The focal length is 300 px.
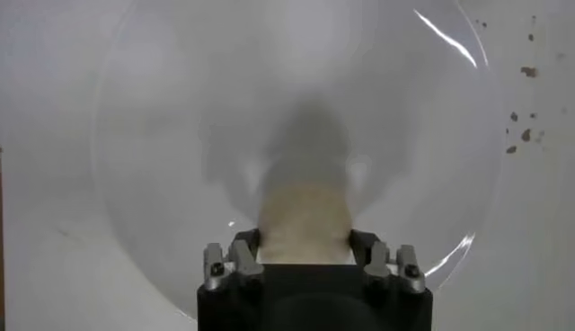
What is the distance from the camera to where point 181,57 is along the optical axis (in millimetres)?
229

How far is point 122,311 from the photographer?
0.245 m

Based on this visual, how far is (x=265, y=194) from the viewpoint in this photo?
9.63 inches

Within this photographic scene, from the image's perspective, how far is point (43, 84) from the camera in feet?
0.764

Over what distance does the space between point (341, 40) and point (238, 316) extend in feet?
0.696

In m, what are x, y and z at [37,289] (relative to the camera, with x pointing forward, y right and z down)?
(0.240, -0.209, 0.100)

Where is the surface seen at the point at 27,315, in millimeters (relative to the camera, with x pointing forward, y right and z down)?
(241, -216, 122)

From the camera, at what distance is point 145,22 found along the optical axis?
0.217m

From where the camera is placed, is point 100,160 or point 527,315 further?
point 527,315

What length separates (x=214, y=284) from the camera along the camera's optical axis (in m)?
0.142

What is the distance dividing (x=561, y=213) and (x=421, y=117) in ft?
0.516

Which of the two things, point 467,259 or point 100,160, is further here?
point 467,259

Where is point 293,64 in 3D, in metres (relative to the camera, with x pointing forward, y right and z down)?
(0.240, 0.002, -0.084)

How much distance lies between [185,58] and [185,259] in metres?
0.161

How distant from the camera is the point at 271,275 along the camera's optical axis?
0.156 metres

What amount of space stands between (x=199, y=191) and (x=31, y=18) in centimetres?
18.7

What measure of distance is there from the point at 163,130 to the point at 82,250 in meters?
0.120

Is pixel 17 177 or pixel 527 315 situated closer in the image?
pixel 17 177

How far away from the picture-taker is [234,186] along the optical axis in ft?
0.800

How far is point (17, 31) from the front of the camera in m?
0.230

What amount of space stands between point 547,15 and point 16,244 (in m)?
0.485
